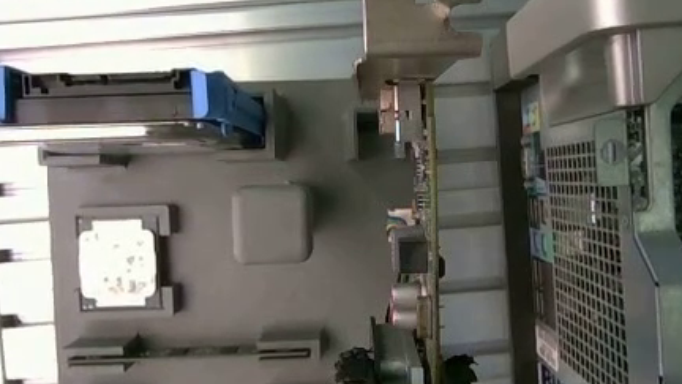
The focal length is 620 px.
Planning a pinch grasp on the square silver processor chip at 117,258: how wide is it? [millimetres]
Answer: 46 millimetres
Along the viewing direction, how far away is the square silver processor chip at 117,258? [millimetres]
Answer: 355 millimetres
